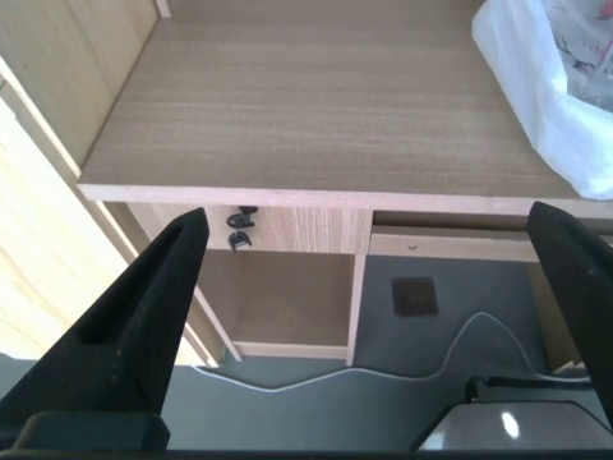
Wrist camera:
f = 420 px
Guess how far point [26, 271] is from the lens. 61 centimetres.
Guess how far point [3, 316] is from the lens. 75 centimetres.
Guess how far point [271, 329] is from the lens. 92 centimetres.
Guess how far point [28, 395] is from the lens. 7 centimetres.
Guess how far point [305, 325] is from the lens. 93 centimetres.
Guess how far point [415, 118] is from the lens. 48 centimetres.
